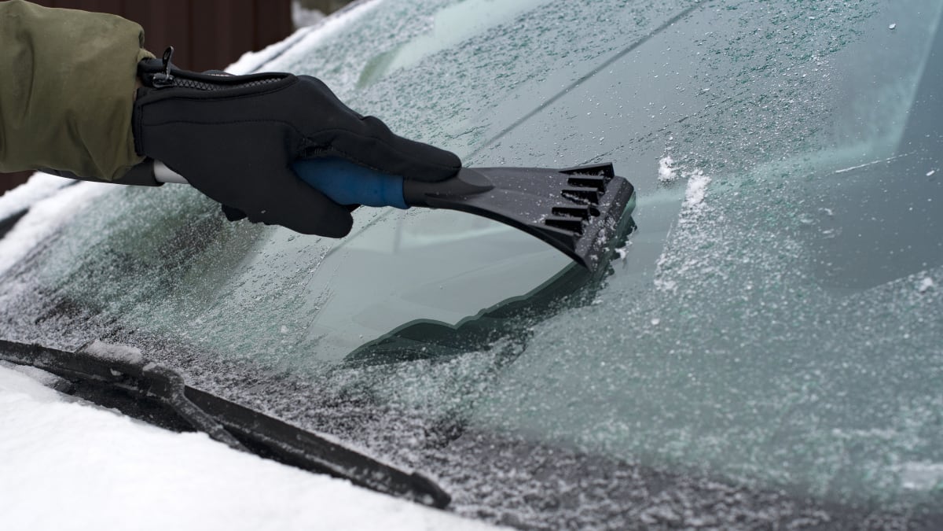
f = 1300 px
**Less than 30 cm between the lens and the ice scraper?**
no

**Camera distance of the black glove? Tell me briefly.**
Around 77.8 cm.

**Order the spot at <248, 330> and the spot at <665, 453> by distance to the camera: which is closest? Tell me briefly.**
The spot at <665, 453>.

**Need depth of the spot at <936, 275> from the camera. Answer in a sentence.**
Its depth is about 64.1 cm.

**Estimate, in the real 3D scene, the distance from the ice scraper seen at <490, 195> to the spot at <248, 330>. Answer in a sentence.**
I get 16.5 cm.

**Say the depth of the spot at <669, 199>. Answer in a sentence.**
I'd estimate 73.7 cm.

